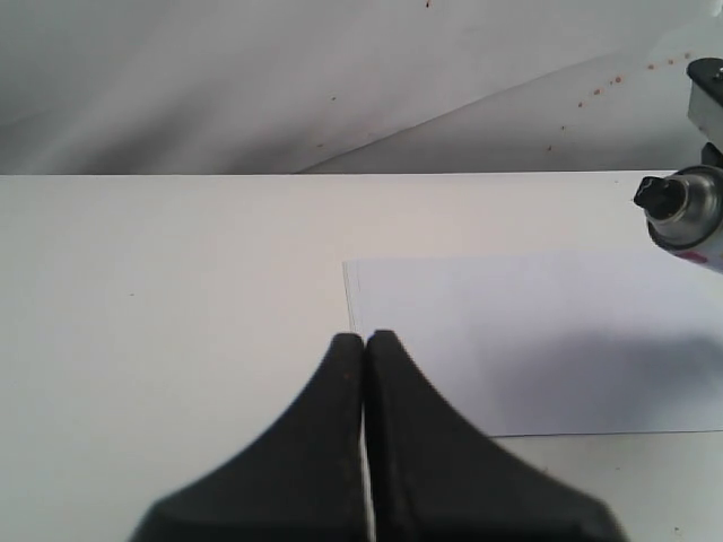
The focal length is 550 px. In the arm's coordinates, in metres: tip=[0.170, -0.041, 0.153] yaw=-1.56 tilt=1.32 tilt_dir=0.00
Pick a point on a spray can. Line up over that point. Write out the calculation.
Spray can: at (676, 220)
Going straight down, the gripper lands: below the picture
Error right in the picture ~ 0.186 m
Error up in the picture ~ 0.198 m
Picture right, in the arm's axes = (cos(yaw), sin(yaw)) = (cos(-1.56), sin(-1.56)) = (0.011, -1.000)
Picture up, in the arm's axes = (-sin(yaw), cos(yaw)) = (1.000, 0.011)
Move = error right * picture right + error up * picture up = 0.186 * (0.011, -1.000) + 0.198 * (1.000, 0.011) = (0.200, -0.184) m
Target = tip + move = (0.170, -0.041) + (0.200, -0.184) = (0.370, -0.225) m
Distance to move = sqrt(0.200**2 + (-0.184)**2) = 0.272 m
Lined up already (within 0.02 m)? 0.272 >= 0.02, so no
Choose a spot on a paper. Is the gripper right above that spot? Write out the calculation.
Paper: at (566, 343)
Going straight down, the gripper lands: below the picture
Error right in the picture ~ 0.176 m
Error up in the picture ~ 0.251 m
Picture right, in the arm's axes = (cos(yaw), sin(yaw)) = (cos(-1.56), sin(-1.56)) = (0.011, -1.000)
Picture up, in the arm's axes = (-sin(yaw), cos(yaw)) = (1.000, 0.011)
Move = error right * picture right + error up * picture up = 0.176 * (0.011, -1.000) + 0.251 * (1.000, 0.011) = (0.253, -0.173) m
Target = tip + move = (0.170, -0.041) + (0.253, -0.173) = (0.423, -0.214) m
Distance to move = sqrt(0.253**2 + (-0.173)**2) = 0.306 m
Lined up (within 0.02 m)? 0.306 >= 0.02, so no
